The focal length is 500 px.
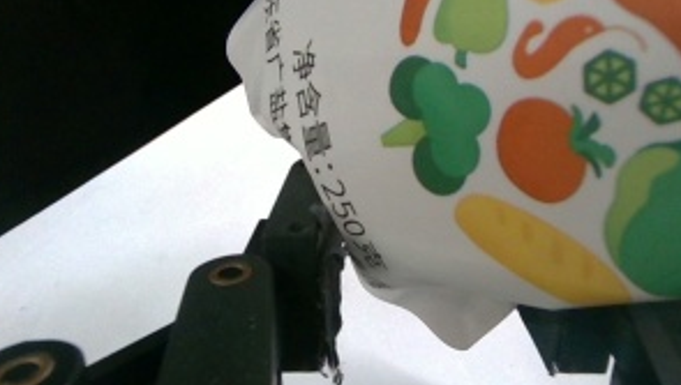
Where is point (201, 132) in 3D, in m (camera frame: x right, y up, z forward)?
(-0.110, 0.049, 0.408)

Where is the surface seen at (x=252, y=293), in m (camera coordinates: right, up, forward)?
(-0.012, -0.014, 0.070)

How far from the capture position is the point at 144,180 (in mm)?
368

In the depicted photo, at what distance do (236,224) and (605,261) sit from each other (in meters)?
0.242

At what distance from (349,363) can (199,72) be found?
112.4 centimetres

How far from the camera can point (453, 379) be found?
0.169m

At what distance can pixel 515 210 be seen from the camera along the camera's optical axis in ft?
0.207

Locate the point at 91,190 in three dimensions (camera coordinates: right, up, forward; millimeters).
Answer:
(-184, 2, 387)

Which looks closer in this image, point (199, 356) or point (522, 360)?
point (199, 356)

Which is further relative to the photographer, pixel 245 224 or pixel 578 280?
pixel 245 224

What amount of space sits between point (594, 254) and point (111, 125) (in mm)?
1158

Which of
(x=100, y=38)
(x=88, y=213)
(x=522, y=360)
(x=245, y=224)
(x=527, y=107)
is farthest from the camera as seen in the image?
(x=100, y=38)

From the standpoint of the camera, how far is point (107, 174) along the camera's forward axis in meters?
0.401

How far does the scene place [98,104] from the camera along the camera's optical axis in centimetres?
106.2

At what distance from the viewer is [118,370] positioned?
6.8 cm

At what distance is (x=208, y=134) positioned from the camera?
0.398 meters

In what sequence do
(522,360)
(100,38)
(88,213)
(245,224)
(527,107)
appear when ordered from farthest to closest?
(100,38), (88,213), (245,224), (522,360), (527,107)

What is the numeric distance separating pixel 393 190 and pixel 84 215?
33.4 centimetres

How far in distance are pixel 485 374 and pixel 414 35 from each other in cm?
13.6

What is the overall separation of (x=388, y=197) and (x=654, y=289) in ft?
0.118

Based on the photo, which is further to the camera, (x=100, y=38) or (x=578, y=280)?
(x=100, y=38)

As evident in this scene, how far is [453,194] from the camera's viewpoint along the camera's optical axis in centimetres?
6.7

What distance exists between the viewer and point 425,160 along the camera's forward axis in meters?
0.068
